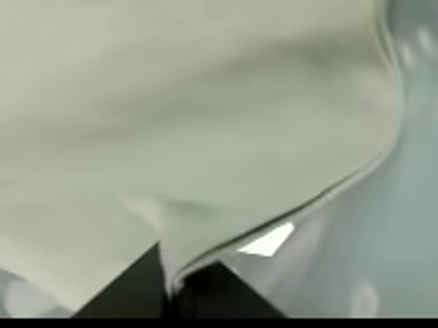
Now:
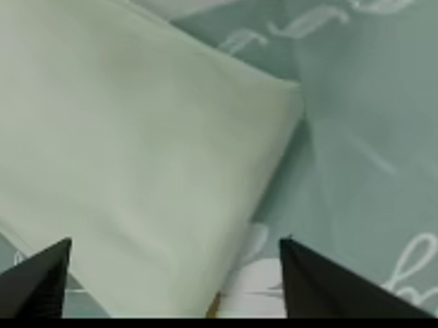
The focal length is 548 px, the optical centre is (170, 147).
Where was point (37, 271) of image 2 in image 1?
on the gripper
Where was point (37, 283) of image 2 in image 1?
on the gripper
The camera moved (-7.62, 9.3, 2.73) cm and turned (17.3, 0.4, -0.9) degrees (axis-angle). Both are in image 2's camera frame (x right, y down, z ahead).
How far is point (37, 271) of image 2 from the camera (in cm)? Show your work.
In image 1: it moves with the camera, so can't triangulate
Depth ≈ 16.2 cm
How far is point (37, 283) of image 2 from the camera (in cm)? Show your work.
In image 1: it moves with the camera, so can't triangulate
Depth ≈ 15.7 cm
